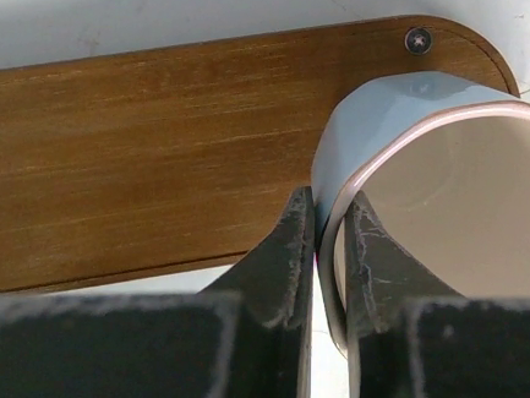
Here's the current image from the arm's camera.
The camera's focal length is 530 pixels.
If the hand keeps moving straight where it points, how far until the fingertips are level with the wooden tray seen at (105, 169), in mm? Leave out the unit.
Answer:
52
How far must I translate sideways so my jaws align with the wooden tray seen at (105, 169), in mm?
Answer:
left by 99
